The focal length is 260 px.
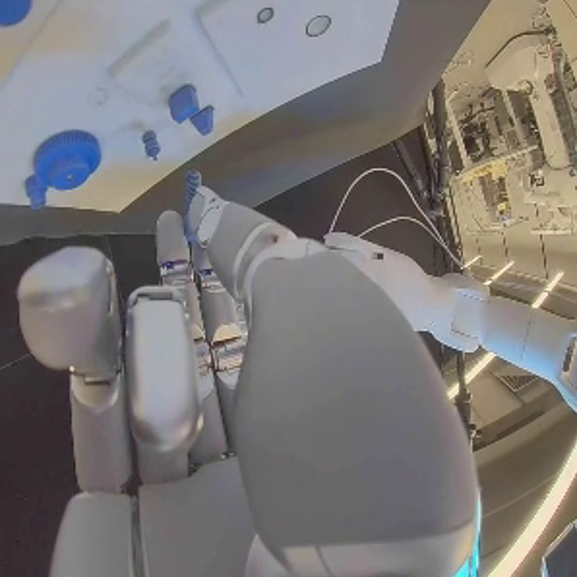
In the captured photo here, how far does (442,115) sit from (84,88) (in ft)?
2.396

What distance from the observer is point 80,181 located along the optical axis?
18.5 cm

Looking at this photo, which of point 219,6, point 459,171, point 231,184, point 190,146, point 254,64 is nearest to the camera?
point 219,6

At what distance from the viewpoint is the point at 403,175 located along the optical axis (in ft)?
2.235

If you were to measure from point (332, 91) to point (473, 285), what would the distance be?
34.7 centimetres

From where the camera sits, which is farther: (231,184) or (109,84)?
(231,184)

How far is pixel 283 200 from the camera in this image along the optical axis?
2.365ft

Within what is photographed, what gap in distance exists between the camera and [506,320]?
0.365 meters

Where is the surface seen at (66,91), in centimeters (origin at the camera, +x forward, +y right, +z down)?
(12.0, -14.9, -10.9)

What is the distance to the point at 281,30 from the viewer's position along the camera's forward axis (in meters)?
0.167

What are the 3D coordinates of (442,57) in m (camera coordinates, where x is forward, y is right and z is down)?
(0.286, 0.223, -0.265)

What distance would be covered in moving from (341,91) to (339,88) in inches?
0.54

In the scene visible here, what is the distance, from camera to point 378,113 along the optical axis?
0.421 meters

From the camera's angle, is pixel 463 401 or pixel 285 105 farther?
pixel 463 401

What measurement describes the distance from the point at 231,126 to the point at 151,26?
0.552ft

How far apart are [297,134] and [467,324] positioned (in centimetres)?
38.1

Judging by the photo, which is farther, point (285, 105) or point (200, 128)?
point (285, 105)

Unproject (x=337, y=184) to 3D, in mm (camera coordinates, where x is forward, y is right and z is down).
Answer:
(700, 138, -229)

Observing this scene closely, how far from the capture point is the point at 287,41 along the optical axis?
0.597ft

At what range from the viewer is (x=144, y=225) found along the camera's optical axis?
447mm

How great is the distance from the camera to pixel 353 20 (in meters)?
0.182

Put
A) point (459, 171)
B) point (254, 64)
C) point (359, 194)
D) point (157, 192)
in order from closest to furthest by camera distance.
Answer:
point (254, 64) < point (157, 192) < point (359, 194) < point (459, 171)

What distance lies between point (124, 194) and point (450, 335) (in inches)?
20.93
